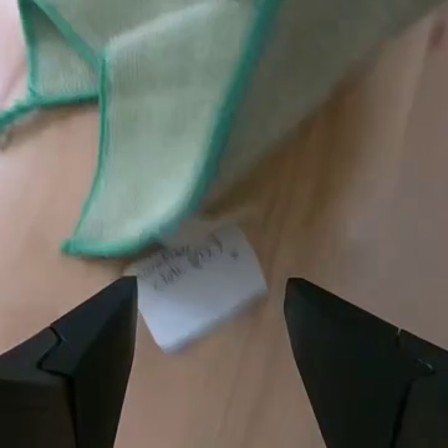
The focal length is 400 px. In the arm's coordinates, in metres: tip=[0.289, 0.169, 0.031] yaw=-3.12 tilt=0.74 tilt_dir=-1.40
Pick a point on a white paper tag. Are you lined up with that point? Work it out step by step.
White paper tag: pixel (199, 279)
Where the gripper would land, going straight down: (226, 323)
Offset right in the picture: about -0.010 m
Offset up in the picture: about 0.017 m
Picture right, in the arm's axes = (cos(yaw), sin(yaw)) = (cos(-3.12), sin(-3.12)) = (-1.000, -0.022)
Picture up, in the arm's axes = (-sin(yaw), cos(yaw)) = (0.022, -1.000)
Move = offset right * picture right + offset up * picture up = -0.010 * (-1.000, -0.022) + 0.017 * (0.022, -1.000) = (0.010, -0.017) m
New position = tip + move = (0.289, 0.169) + (0.010, -0.017) = (0.299, 0.152) m
Distance to move = sqrt(0.010^2 + (-0.017)^2) = 0.01972 m
Lined up (within 0.02 m)? 0.01972 < 0.02, so yes
